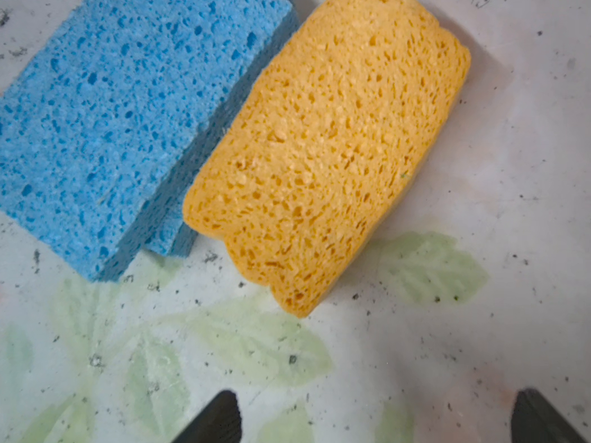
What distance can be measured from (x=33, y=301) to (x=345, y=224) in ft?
0.462

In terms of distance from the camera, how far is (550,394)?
0.132 m

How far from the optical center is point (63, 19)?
0.687 feet

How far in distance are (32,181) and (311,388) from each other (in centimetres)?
12.6

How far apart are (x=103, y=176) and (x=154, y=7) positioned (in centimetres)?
6.6

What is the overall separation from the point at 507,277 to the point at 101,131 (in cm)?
16.6

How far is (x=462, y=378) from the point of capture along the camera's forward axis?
14.1 centimetres

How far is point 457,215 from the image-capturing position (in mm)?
150

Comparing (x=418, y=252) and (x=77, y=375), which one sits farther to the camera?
(x=77, y=375)

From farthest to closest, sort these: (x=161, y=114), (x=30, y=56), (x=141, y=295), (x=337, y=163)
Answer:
(x=30, y=56) → (x=141, y=295) → (x=161, y=114) → (x=337, y=163)

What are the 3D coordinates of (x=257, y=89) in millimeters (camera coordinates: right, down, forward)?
(-13, -45, 142)

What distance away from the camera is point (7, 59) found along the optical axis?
0.696 ft

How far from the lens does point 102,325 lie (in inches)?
7.08

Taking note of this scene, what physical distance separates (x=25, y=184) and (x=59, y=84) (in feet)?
0.123

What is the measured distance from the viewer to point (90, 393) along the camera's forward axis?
0.579ft

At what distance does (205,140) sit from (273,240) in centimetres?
4.9

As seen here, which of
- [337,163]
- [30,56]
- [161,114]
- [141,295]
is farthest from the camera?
[30,56]

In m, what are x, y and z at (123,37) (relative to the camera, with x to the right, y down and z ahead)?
(-0.065, -0.068, 0.163)

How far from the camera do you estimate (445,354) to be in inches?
5.65

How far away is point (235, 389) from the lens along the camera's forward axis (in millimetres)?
162

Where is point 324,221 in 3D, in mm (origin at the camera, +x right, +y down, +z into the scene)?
(11, 0, 130)

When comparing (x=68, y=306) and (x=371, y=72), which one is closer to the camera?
(x=371, y=72)
